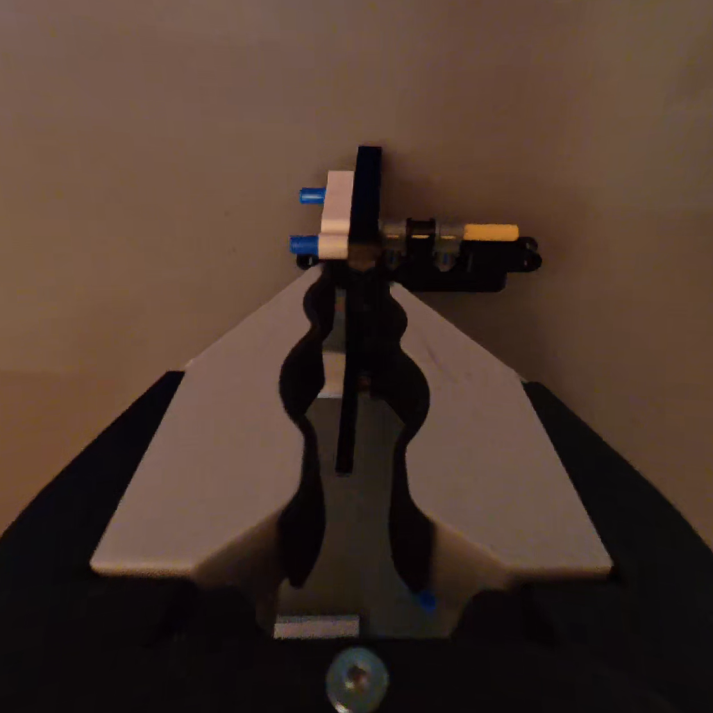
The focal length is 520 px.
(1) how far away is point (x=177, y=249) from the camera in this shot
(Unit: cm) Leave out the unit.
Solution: 16.6
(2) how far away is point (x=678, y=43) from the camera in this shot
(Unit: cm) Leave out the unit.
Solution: 19.1
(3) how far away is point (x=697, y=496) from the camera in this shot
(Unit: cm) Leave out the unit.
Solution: 17.2
